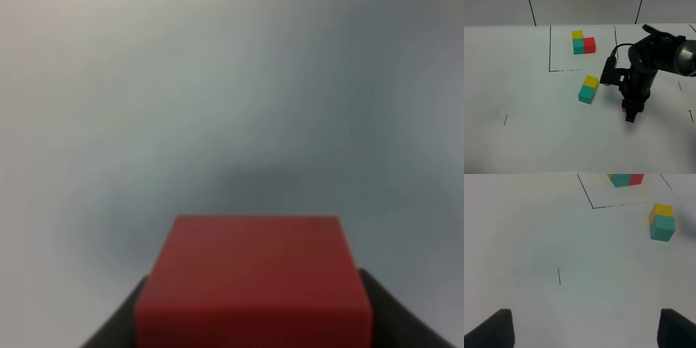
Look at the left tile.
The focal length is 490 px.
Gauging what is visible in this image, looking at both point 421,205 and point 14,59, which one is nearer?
point 14,59

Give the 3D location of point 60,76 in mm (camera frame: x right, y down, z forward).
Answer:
(-48, -27, 138)

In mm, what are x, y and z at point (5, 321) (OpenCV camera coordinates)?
(-76, 50, 166)

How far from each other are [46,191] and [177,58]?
57 mm

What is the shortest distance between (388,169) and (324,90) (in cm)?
3.4

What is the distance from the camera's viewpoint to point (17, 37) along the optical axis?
0.437 ft

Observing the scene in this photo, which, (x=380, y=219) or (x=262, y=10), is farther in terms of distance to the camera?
(x=380, y=219)

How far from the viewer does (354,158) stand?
15.5 centimetres

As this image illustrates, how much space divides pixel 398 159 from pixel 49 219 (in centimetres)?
11.1

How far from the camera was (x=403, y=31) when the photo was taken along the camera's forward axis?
14.1 cm

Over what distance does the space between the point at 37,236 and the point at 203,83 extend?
0.235ft

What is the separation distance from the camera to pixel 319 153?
0.153 metres

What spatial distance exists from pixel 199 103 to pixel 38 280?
7.9cm

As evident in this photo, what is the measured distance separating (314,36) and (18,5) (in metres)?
0.081

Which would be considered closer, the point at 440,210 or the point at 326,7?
the point at 326,7

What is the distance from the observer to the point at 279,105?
147mm

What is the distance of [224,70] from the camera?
0.141 m

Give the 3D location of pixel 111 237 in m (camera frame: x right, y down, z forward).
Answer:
(-0.039, 0.021, 0.158)

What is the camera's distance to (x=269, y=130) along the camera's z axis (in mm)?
149

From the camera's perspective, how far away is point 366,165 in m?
0.156

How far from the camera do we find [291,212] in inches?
6.41
